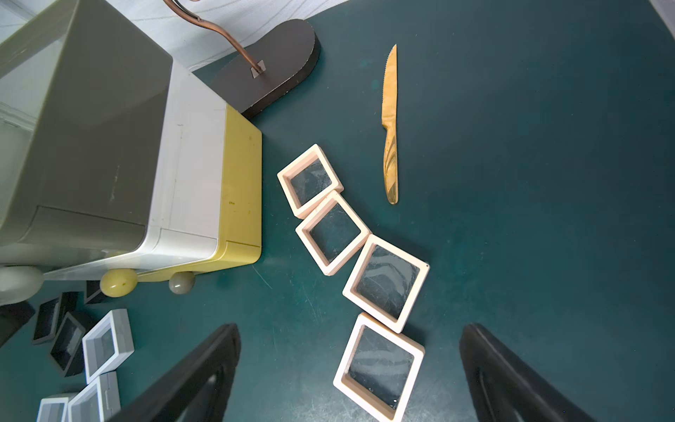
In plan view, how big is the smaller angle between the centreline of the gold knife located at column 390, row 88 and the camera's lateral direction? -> About 87 degrees
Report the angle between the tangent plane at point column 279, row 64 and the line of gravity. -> About 89 degrees
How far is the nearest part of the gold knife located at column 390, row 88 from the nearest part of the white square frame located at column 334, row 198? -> About 40mm
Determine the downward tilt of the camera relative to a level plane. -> About 64 degrees
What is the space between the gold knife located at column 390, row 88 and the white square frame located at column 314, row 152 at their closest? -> About 53mm
